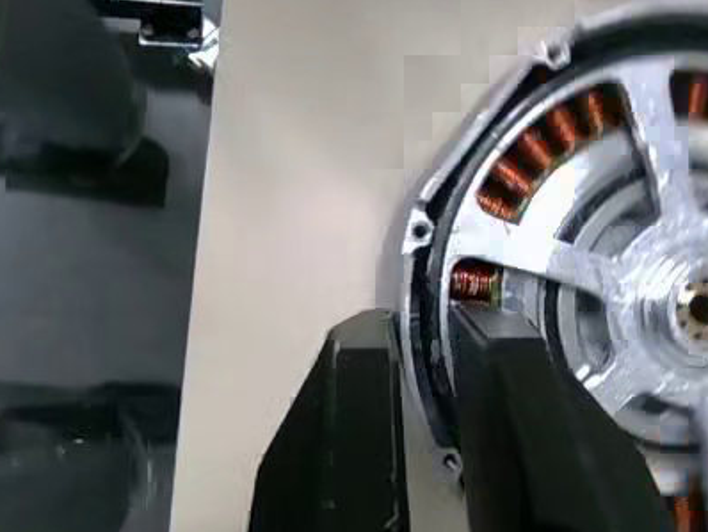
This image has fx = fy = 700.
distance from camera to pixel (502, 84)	13 cm
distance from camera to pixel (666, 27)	13 cm
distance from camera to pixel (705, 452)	12 cm
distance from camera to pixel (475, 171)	12 cm
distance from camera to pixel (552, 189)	12 cm
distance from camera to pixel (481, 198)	13 cm
